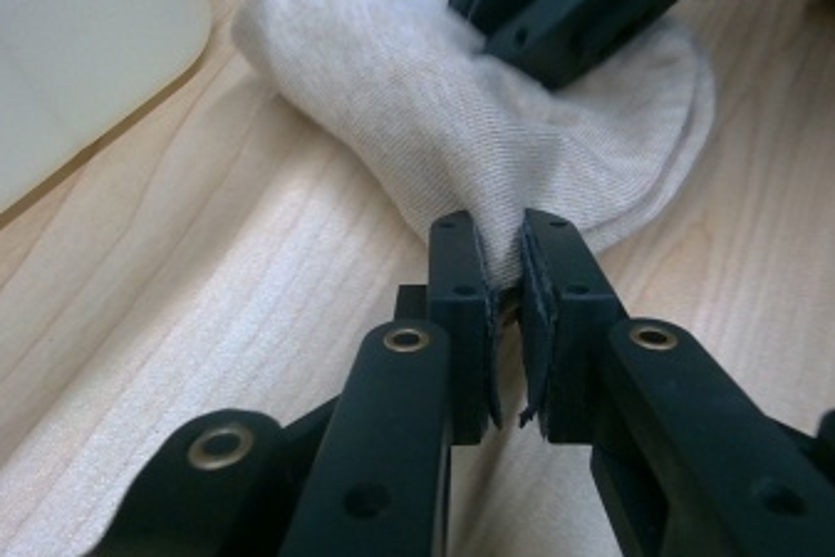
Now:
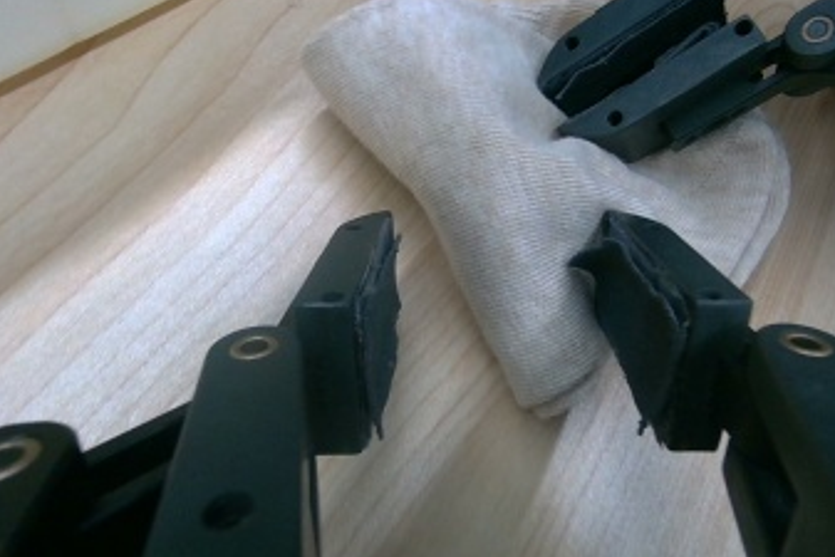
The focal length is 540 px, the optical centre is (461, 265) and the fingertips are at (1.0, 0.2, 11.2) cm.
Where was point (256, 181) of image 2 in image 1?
[270, 264]
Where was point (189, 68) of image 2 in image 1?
[193, 154]
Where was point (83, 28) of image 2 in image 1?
[86, 133]
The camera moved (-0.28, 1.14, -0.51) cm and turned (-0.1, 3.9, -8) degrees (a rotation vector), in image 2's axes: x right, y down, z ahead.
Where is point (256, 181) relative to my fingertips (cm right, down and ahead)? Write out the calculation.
In image 1: (270, 264)
Lens distortion: small
Without the rotation = (270, 264) rotated by (0.1, -3.9, 8) degrees = (230, 233)
Shift in y = 233 - 181 = 52 px
Pixels from centre = 233 - 265 = -32 px
Depth = (focal length * move down - pixels from centre * move ahead) / shift = (540 * 1.14 - (-32) * (-0.51)) / 52 = (615.6 - 16.32) / 52 = 599.28 / 52 = 11.5 cm
Right of the camera = (x - centre x) * depth / focal length = (256 - 461) * 11.5 / 540 = -4.4 cm
Down from the camera = (y - centre y) * depth / focal length = (181 - 265) * 11.5 / 540 = -1.8 cm
Offset = (right, down, depth) - fingertips = (-4.4, -1.8, 11.5) - (1.0, 0.2, 11.2) = (-5.4, -2.0, 0.3) cm
Between the fingers? no
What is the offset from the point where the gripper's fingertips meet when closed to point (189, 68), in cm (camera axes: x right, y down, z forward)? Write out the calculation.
In image 1: (193, 154)
Lens distortion: small
Without the rotation = (193, 154) rotated by (0.1, -3.9, 8) degrees = (165, 109)
Shift in y = 109 - 68 = 41 px
Pixels from centre = 109 - 265 = -156 px
Depth = (focal length * move down - pixels from centre * move ahead) / shift = (540 * 1.14 - (-156) * (-0.51)) / 41 = (615.6 - 79.56) / 41 = 536.04 / 41 = 13.1 cm
Right of the camera = (x - centre x) * depth / focal length = (189 - 461) * 13.1 / 540 = -6.6 cm
Down from the camera = (y - centre y) * depth / focal length = (68 - 265) * 13.1 / 540 = -4.8 cm
Offset = (right, down, depth) - fingertips = (-6.6, -4.8, 13.1) - (1.0, 0.2, 11.2) = (-7.6, -5.0, 1.9) cm
Between the fingers? no
